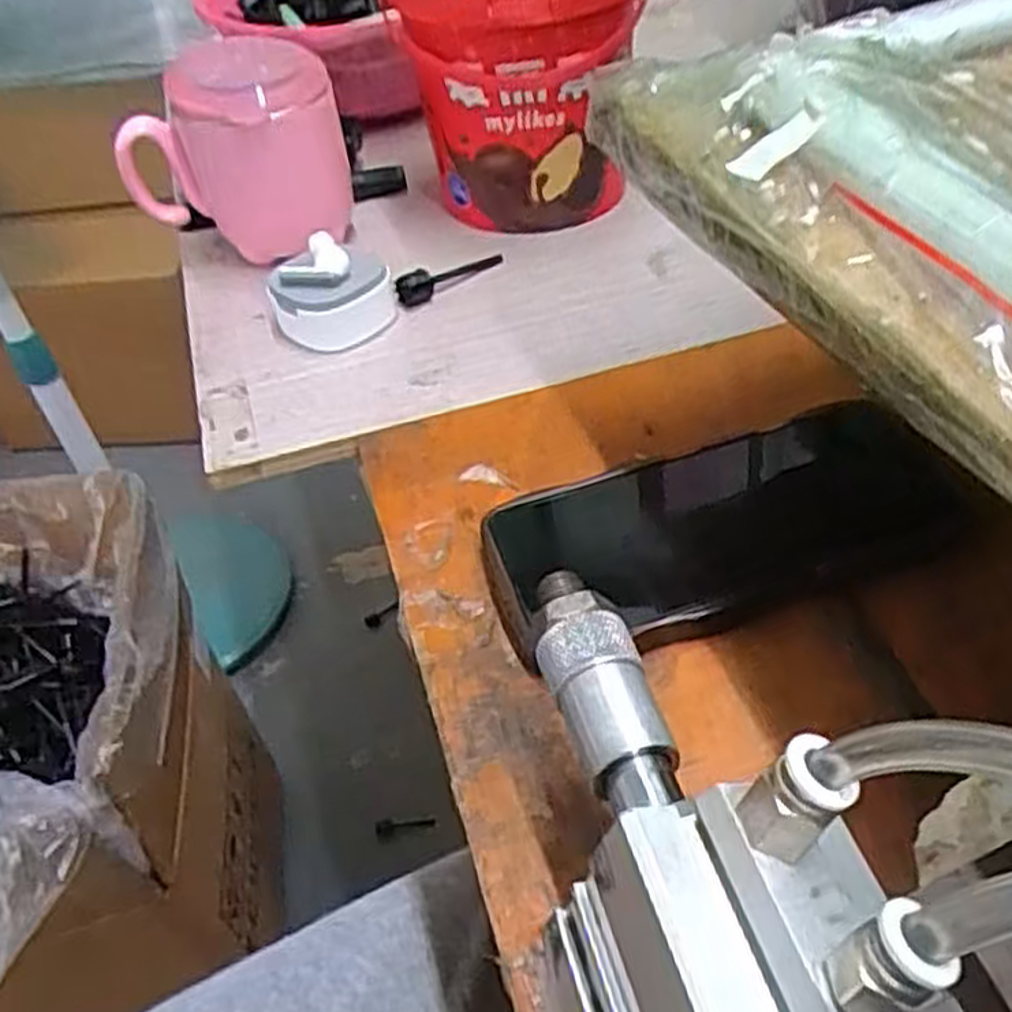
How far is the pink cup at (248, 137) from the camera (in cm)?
51.1
